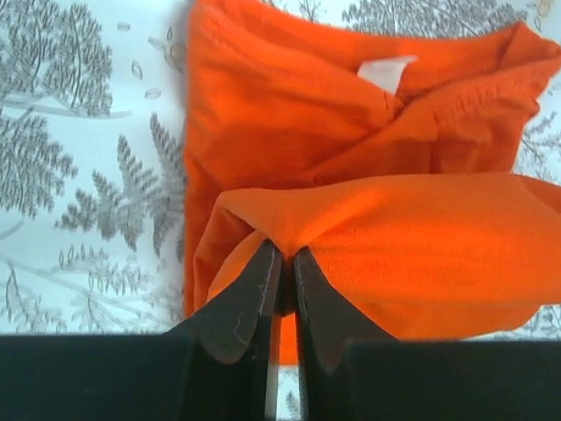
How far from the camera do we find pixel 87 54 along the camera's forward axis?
0.195m

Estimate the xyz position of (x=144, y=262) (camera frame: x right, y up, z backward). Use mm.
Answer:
(-71, -27, -253)

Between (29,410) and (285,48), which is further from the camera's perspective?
(285,48)

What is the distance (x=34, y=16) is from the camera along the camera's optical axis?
18.2 cm

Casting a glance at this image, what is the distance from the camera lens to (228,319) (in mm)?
86

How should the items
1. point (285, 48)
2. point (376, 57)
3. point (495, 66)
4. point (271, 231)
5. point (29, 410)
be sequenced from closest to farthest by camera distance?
1. point (29, 410)
2. point (271, 231)
3. point (285, 48)
4. point (376, 57)
5. point (495, 66)

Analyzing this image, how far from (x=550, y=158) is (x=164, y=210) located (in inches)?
10.09

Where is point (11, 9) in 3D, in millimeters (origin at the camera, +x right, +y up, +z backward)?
(-102, 76, -179)

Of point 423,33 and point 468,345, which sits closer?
point 468,345

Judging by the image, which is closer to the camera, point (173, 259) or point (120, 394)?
point (120, 394)

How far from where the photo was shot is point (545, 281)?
17.8 centimetres

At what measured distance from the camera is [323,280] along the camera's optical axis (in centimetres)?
10.9

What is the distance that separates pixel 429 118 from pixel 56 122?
0.579 feet

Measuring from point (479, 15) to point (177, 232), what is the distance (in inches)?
7.70

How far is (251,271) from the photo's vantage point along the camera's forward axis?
115 millimetres

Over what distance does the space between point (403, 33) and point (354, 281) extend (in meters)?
0.141

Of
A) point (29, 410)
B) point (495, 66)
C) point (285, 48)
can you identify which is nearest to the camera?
point (29, 410)

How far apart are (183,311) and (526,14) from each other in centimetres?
25.4

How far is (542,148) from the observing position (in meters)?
0.311

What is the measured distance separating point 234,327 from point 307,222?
0.231 ft

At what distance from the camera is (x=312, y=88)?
0.216 meters

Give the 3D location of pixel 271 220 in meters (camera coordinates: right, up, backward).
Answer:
(-0.003, -0.003, -0.150)

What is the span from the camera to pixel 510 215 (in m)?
0.173
